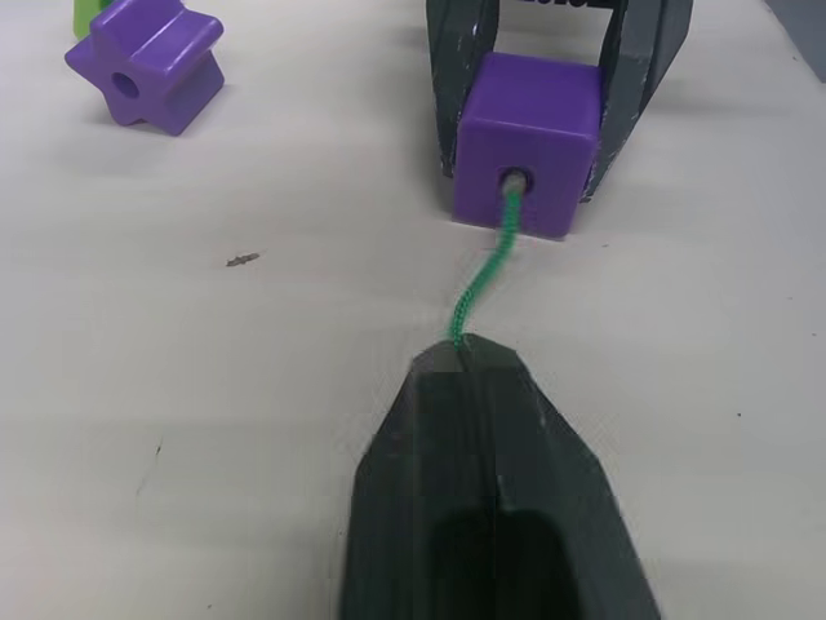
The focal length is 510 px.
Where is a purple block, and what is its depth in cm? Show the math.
Position in the image: (532, 110)
Edges: (459, 136), (594, 155)
Span in pixels = √((594 − 459)² + (155 − 136)²) = 136 px
Real span ≈ 2.8 cm
Depth = focal length × real span ÷ span in pixels = 510 × 2.8 ÷ 136 = 10.5 cm
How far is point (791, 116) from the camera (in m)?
0.149
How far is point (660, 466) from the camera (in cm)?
8.9
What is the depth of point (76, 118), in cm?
15.2
